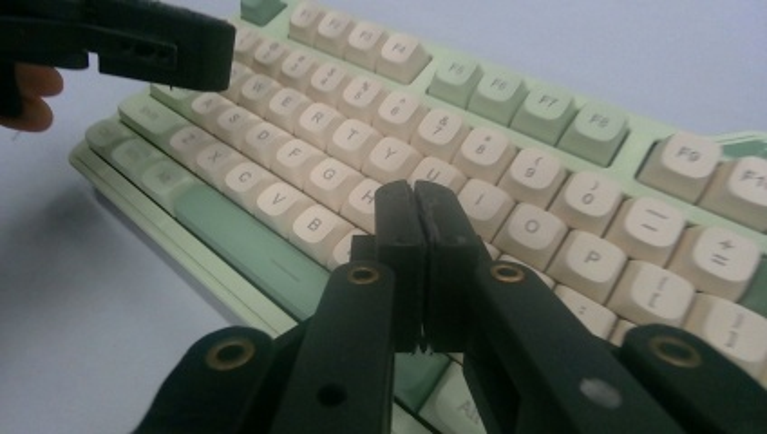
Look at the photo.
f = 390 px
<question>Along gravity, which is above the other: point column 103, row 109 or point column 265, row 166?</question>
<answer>It's point column 265, row 166.</answer>
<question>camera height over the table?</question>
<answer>The camera is at 14.4 cm.</answer>
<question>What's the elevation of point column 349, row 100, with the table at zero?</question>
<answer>Its height is 3.3 cm.</answer>
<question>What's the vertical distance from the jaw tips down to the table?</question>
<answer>The tips are 4.4 cm up.</answer>
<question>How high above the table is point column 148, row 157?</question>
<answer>Its height is 2.8 cm.</answer>
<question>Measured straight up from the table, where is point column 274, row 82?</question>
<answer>Its height is 3.1 cm.</answer>
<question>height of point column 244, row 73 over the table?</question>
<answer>It's 3.1 cm up.</answer>
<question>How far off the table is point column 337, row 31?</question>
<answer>Its height is 3.7 cm.</answer>
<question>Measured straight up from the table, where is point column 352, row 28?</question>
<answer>It's 3.7 cm up.</answer>
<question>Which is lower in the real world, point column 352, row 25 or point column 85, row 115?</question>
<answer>Point column 85, row 115 is lower.</answer>
